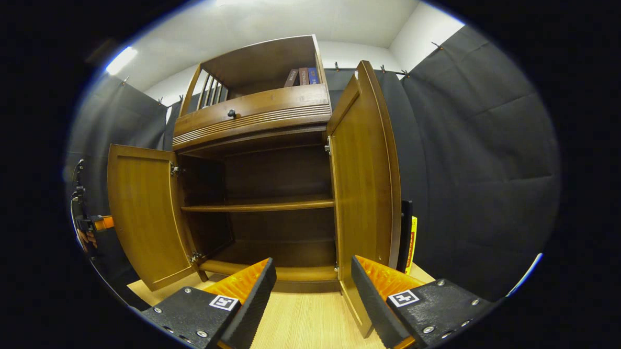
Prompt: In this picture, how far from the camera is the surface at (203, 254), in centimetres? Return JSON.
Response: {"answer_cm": 54.3}

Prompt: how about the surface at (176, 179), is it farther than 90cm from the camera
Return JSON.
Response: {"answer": false}

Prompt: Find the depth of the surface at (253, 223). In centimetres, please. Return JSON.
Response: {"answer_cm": 83.6}

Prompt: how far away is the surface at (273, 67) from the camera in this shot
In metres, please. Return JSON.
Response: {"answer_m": 0.739}

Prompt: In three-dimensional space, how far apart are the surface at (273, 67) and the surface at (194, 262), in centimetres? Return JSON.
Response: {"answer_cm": 114.9}

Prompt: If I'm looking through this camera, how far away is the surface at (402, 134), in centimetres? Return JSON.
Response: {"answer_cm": 95.0}

